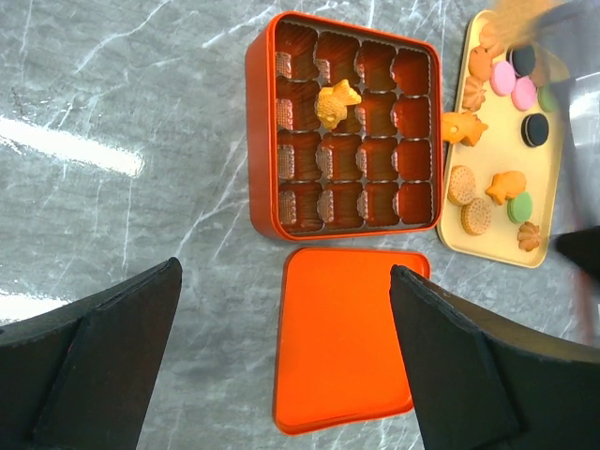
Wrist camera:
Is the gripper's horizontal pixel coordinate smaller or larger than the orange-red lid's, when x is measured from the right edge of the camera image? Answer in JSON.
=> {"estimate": "larger"}
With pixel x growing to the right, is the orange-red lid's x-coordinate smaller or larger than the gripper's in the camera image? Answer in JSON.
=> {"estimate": "larger"}
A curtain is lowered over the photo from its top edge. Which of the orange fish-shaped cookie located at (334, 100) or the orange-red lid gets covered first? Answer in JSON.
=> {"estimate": "the orange fish-shaped cookie"}
